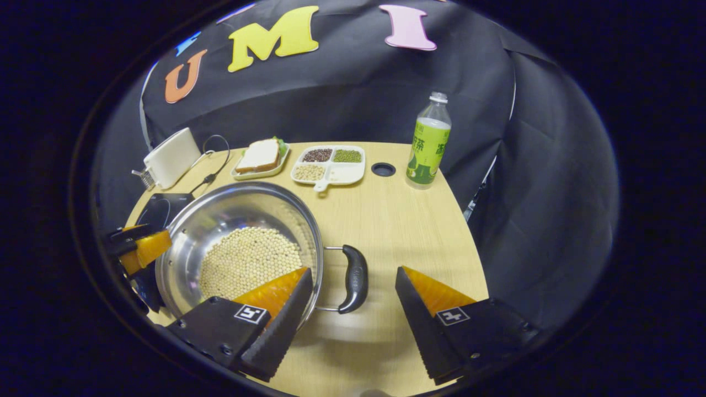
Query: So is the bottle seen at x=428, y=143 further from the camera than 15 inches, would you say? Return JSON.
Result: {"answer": false}
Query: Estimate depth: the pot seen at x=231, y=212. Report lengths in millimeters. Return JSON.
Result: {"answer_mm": 253}
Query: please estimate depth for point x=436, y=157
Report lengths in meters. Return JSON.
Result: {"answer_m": 0.295}
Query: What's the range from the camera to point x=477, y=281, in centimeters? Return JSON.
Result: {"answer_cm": 20.3}
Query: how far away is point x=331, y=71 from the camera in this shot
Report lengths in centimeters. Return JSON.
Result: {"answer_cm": 42.6}
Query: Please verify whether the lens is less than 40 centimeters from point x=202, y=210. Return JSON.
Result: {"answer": true}
